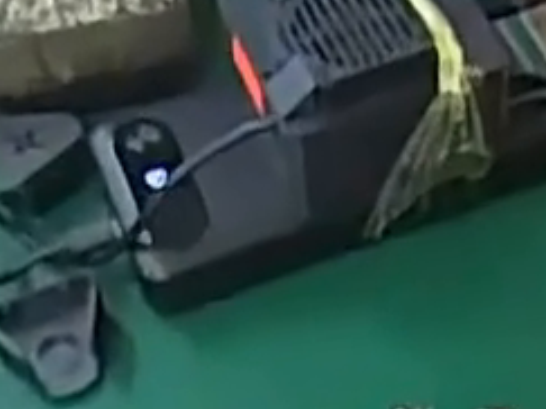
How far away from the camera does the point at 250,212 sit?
489 mm

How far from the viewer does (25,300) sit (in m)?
0.507

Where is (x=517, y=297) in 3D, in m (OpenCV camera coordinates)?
(0.084, 0.032, 0.521)

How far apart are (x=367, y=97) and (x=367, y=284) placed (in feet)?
0.278

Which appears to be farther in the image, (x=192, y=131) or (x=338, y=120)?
(x=192, y=131)

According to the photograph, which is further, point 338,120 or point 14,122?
point 14,122

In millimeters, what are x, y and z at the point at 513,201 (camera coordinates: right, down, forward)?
(85, -1, 534)

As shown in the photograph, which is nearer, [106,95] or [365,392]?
[365,392]

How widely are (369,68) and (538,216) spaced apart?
0.357 ft

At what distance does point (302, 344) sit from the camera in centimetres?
51.0

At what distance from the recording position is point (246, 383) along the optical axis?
1.648 feet

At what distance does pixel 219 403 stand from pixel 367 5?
137mm

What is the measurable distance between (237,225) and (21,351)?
3.19 inches

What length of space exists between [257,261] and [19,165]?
0.092 metres

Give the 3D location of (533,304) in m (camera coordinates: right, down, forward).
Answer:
(0.089, 0.035, 0.517)

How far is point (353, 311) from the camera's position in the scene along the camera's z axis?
20.47 inches

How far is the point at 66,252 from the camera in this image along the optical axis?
518 millimetres

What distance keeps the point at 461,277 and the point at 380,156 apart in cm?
6.7

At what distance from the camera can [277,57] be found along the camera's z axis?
0.478 meters

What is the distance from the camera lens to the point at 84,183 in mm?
546

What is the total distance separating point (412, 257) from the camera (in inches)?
20.85
